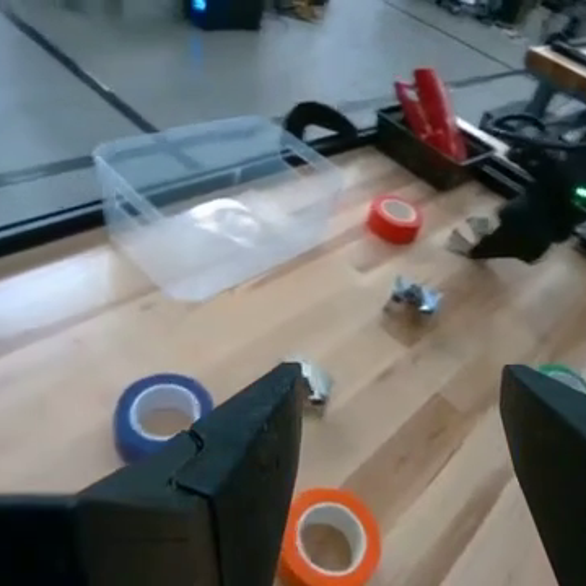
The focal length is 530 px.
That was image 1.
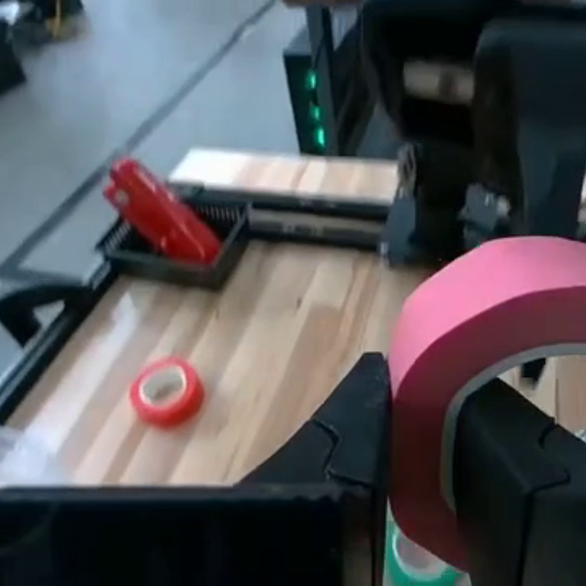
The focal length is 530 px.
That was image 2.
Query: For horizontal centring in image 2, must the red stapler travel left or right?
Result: right
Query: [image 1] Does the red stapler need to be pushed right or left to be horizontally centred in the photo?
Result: left
